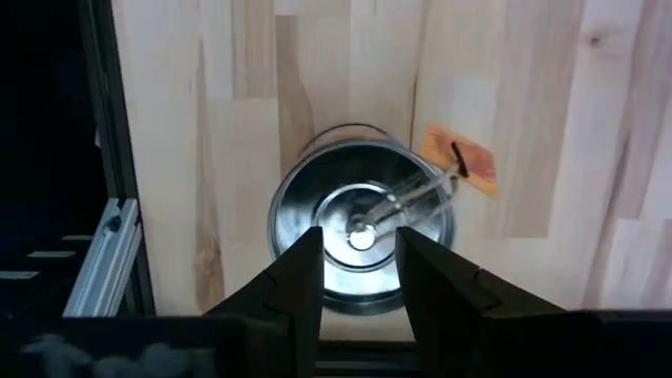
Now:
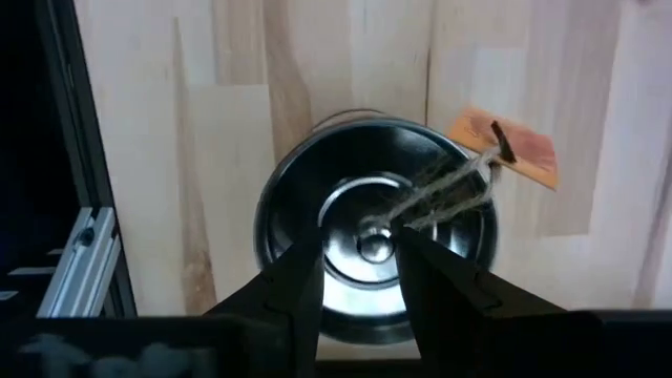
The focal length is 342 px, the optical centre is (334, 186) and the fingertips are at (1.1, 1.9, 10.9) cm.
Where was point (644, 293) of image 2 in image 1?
[593, 291]
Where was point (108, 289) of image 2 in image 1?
[131, 271]
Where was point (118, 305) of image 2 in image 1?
[136, 286]
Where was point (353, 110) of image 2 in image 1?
[349, 124]
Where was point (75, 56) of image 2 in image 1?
[112, 69]
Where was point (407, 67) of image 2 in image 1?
[397, 90]
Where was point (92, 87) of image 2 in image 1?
[125, 96]
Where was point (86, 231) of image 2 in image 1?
[114, 219]
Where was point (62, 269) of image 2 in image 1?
[93, 252]
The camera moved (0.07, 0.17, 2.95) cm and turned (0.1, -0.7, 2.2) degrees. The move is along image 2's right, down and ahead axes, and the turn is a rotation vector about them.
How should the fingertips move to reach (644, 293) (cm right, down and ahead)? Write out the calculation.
In image 1: (593, 291)
Lens distortion: small
Without the rotation = (593, 291) rotated by (-0.1, 0.7, -2.2) degrees = (604, 282)
Disparity in x = 604 - 644 = -40 px
Pixels from centre = 604 - 334 = 270 px
Depth = (focal length × move right - pixels from centre × move ahead) / disparity = (342 × 0.07 - 270 × 2.95) / (-40) = (23.94 - 796.5) / (-40) = -772.56 / (-40) = 19.3 cm
Right of the camera ≈ 17.8 cm
Down from the camera ≈ 6.1 cm
Offset = (right, down, depth) - fingertips = (17.8, 6.1, 19.3) - (1.1, 1.9, 10.9) = (16.7, 4.2, 8.4) cm
Would closing now pinch that exact spot? no
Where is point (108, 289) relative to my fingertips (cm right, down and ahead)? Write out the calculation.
In image 1: (131, 271)
Lens distortion: small
Without the rotation = (131, 271) rotated by (-0.1, 0.7, -2.2) degrees = (140, 279)
Disparity in x = 140 - 108 = 32 px
Pixels from centre = 140 - 334 = -194 px
Depth = (focal length × move right - pixels from centre × move ahead) / disparity = (342 × 0.07 - (-194) × 2.95) / 32 = (23.94 - (-572.3)) / 32 = 596.24 / 32 = 18.6 cm
Right of the camera = (x - centre x) × depth / focal length = (108 - 334) × 18.6 / 342 = -12.3 cm
Down from the camera = (y - centre y) × depth / focal length = (289 - 186) × 18.6 / 342 = 5.6 cm
Offset = (right, down, depth) - fingertips = (-12.3, 5.6, 18.6) - (1.1, 1.9, 10.9) = (-13.4, 3.7, 7.7) cm
Would closing now pinch that exact spot? no
